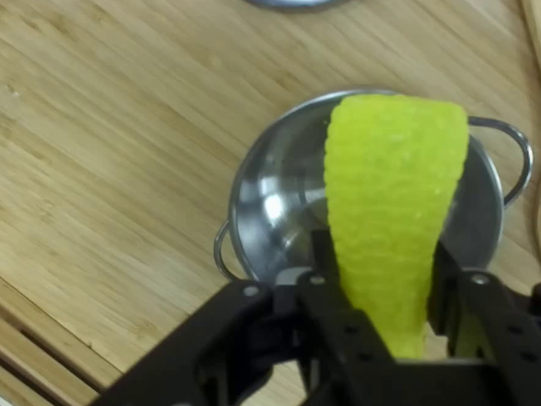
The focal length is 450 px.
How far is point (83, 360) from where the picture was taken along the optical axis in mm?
321

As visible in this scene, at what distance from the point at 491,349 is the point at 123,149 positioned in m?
0.223

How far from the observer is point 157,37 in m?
0.234

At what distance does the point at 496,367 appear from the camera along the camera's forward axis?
3.38 inches

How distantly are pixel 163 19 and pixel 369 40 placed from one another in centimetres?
10.3

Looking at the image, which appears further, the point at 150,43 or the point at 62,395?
the point at 62,395

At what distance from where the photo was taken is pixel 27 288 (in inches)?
12.44

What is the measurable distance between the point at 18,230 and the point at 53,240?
0.023 meters

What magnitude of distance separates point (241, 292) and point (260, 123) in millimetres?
142

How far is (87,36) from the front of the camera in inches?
9.45

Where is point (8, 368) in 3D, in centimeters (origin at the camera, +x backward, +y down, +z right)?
(-28.9, 10.3, -16.3)

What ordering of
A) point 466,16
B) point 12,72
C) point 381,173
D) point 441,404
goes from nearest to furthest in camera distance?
point 441,404 → point 381,173 → point 466,16 → point 12,72

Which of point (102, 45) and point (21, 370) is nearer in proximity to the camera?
point (102, 45)

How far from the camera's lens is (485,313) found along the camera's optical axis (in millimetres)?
102

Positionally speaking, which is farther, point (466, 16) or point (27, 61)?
point (27, 61)

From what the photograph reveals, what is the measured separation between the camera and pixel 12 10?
24.1cm

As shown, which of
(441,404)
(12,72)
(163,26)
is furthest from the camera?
(12,72)

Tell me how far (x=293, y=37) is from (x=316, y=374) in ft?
0.551

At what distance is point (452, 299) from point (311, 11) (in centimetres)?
15.1

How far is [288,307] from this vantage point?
4.79 inches

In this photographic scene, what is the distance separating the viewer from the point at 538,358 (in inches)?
3.35

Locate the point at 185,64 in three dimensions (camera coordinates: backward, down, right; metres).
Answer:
(-0.237, -0.072, -0.044)

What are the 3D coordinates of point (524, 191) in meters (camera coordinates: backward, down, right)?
(-0.231, -0.006, 0.133)
